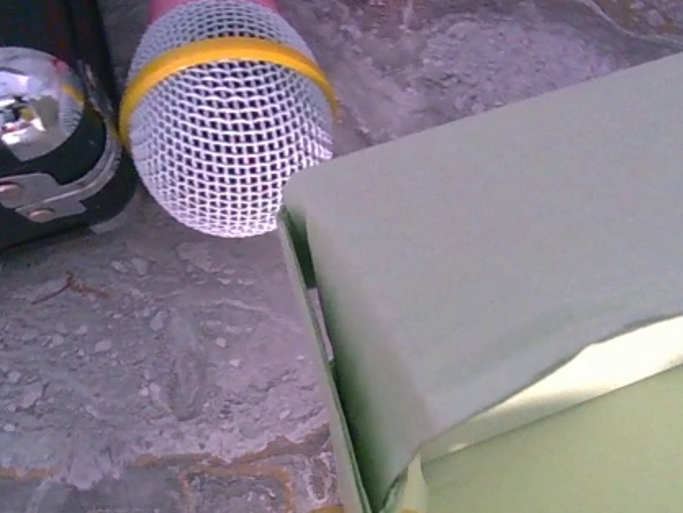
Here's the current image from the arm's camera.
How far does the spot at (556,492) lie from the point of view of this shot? around 148 millimeters
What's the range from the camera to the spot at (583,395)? around 154 millimeters
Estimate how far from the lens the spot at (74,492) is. around 160 millimeters
